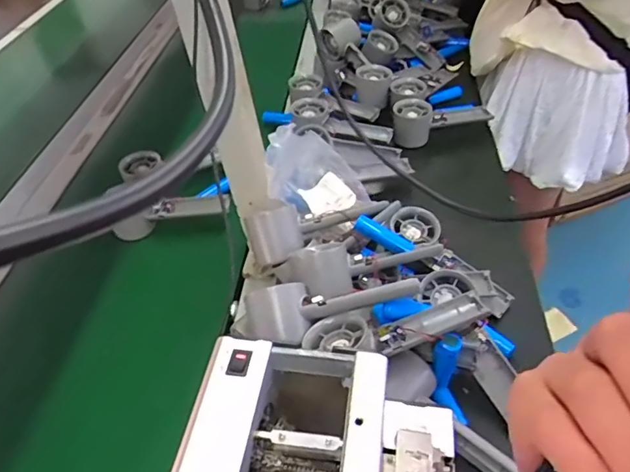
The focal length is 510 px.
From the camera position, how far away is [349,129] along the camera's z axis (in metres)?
0.782

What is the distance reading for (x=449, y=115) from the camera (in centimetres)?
79.3

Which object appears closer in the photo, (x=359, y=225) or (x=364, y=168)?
(x=359, y=225)

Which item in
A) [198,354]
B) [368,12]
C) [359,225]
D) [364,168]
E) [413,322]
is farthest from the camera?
[368,12]

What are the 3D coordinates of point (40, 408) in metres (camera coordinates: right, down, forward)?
(-0.379, 0.238, 0.715)

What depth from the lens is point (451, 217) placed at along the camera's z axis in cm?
85.5

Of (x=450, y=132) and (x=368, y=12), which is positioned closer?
(x=450, y=132)

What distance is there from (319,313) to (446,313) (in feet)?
0.372

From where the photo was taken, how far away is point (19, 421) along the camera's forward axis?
0.700 metres

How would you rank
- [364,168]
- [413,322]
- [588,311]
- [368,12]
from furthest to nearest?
[588,311]
[368,12]
[364,168]
[413,322]

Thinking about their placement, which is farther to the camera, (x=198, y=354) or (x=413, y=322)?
(x=198, y=354)

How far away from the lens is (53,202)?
31.22 inches

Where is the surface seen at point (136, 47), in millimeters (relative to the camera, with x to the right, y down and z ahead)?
(-350, -369, 1011)

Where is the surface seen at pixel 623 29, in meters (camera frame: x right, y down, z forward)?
(0.466, -0.312, 0.759)

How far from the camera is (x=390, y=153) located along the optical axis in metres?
0.743

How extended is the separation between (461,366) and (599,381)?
0.288 meters

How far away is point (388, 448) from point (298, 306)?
0.139 m

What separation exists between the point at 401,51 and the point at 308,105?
0.266 meters

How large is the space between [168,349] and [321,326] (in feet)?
1.361

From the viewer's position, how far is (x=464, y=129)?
80.2 centimetres

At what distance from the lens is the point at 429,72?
895 mm

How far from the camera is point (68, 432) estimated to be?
2.407 ft

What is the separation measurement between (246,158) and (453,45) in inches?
25.61
